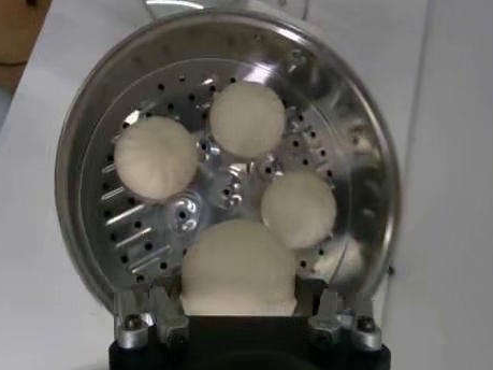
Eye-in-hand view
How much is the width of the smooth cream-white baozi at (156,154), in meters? Best guess: 0.074 meters.
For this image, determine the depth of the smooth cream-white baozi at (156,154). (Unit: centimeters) The smooth cream-white baozi at (156,154) sits about 30.9 centimeters away.
